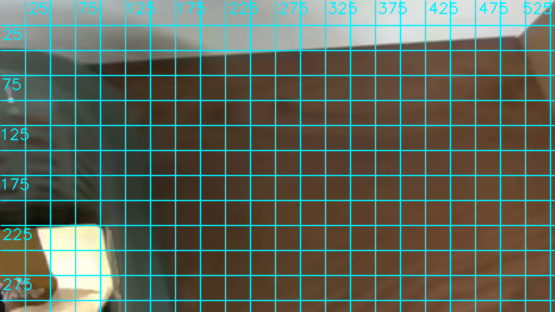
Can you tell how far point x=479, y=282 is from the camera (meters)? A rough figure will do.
0.59
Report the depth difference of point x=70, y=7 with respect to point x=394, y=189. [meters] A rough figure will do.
-0.10
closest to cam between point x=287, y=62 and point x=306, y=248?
point x=306, y=248
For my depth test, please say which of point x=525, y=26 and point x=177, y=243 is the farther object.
point x=525, y=26
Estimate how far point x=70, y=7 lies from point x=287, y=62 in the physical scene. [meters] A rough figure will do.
0.26
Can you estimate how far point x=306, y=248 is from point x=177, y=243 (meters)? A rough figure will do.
0.14
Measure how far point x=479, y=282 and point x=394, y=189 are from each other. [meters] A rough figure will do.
0.14
